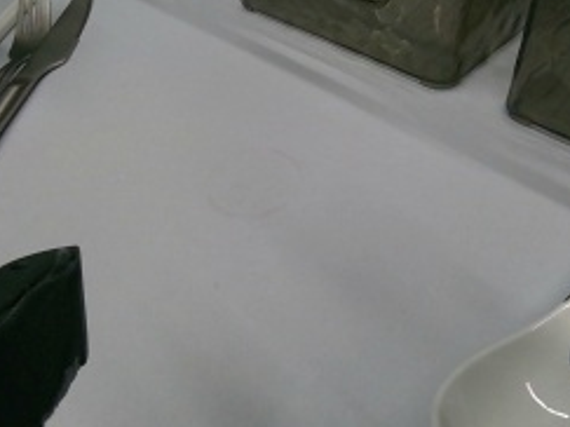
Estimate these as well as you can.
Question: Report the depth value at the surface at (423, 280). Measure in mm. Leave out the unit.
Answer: 171

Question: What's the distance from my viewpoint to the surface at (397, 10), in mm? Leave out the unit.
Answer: 228

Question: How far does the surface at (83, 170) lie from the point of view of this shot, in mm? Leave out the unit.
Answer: 229

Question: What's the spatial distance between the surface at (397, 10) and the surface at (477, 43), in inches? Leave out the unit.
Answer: 1.6

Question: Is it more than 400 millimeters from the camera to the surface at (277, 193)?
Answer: no

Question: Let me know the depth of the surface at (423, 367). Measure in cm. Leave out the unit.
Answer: 15.1

